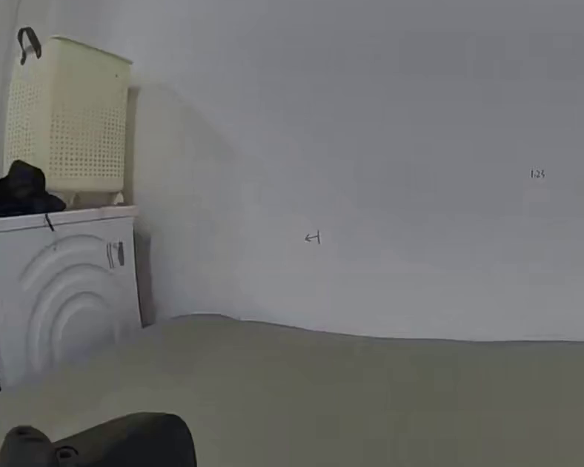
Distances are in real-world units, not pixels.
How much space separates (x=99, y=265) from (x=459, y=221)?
1.055 m

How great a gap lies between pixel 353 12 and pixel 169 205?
2.835 ft

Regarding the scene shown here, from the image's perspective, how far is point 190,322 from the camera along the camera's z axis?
1286 millimetres

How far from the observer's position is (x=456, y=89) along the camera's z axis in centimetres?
105.6

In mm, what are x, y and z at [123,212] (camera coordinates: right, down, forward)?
(-548, -62, 1318)

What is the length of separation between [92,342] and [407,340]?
914 mm

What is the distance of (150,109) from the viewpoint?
146.4 cm

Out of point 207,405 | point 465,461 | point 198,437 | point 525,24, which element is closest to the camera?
point 465,461

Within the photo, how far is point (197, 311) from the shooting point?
143.8cm

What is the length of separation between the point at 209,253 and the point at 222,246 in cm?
5.8

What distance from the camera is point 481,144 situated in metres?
1.042

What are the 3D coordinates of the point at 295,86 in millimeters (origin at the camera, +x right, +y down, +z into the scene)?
(-7, -442, 1240)

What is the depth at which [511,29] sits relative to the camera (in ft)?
3.213

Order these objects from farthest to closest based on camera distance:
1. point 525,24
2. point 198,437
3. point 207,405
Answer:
point 525,24 > point 207,405 > point 198,437

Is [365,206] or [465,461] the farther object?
[365,206]

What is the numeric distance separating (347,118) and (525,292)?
0.716 meters

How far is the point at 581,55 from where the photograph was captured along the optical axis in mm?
906

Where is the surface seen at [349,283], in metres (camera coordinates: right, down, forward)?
(0.164, 0.145, 1.217)

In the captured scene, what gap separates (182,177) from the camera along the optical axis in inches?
55.93

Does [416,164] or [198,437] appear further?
[416,164]

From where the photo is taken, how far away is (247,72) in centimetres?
130.1

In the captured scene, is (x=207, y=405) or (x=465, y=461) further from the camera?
(x=207, y=405)

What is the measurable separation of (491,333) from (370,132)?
2.209 ft
